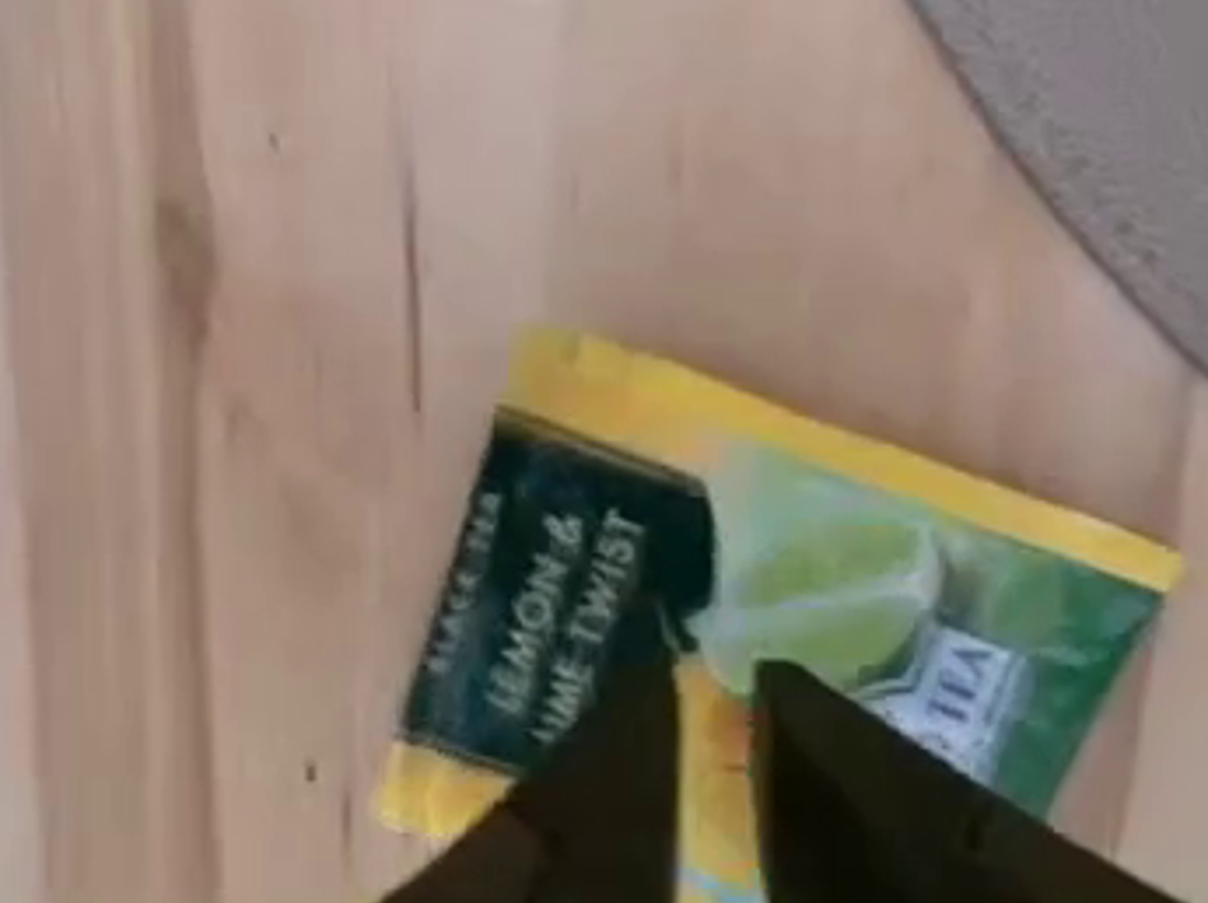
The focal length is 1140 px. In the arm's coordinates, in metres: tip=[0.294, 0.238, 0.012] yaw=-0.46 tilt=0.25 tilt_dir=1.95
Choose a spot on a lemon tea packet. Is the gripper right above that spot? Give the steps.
Lemon tea packet: at (695, 526)
Going straight down, the gripper lands at: (739, 652)
Gap right in the image ≈ -0.005 m
Gap up in the image ≈ 0.015 m
Image right, in the arm's axes = (cos(yaw), sin(yaw)) = (cos(-0.46), sin(-0.46)) = (0.896, -0.444)
Image up, in the arm's axes = (-sin(yaw), cos(yaw)) = (0.444, 0.896)
Move = gap right × image right + gap up × image up = -0.005 × (0.896, -0.444) + 0.015 × (0.444, 0.896) = (0.002, 0.016) m
Target = tip + move = (0.294, 0.238) + (0.002, 0.016) = (0.296, 0.254) m
Distance to move = √(0.002² + 0.016²) = 0.016 m
Lined up (within 0.02 m)? 0.016 < 0.02, so yes
